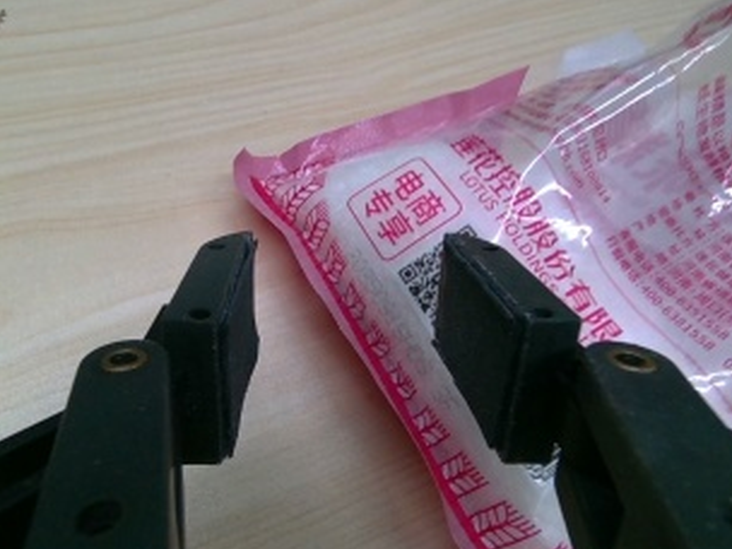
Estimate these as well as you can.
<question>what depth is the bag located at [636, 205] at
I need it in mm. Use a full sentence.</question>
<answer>Seen from the camera, the bag located at [636, 205] lies at a depth of 145 mm.</answer>
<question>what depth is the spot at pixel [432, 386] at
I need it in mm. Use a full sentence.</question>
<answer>Seen from the camera, the spot at pixel [432, 386] lies at a depth of 128 mm.</answer>
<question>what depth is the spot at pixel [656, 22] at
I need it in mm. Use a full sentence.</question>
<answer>Seen from the camera, the spot at pixel [656, 22] lies at a depth of 285 mm.</answer>
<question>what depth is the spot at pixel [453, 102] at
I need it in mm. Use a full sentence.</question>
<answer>Seen from the camera, the spot at pixel [453, 102] lies at a depth of 174 mm.</answer>
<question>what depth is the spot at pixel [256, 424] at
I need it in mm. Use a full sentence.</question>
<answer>Seen from the camera, the spot at pixel [256, 424] lies at a depth of 135 mm.</answer>
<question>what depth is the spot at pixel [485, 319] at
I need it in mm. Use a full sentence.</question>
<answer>Seen from the camera, the spot at pixel [485, 319] lies at a depth of 89 mm.</answer>
